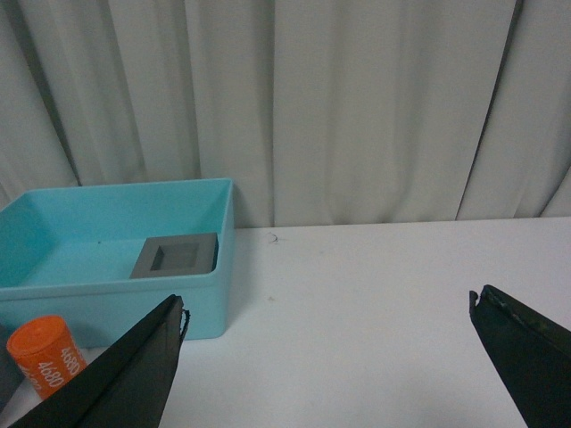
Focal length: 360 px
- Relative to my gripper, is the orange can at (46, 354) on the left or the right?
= left
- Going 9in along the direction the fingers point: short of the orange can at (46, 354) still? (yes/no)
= no
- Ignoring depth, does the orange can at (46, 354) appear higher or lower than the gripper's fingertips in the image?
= lower
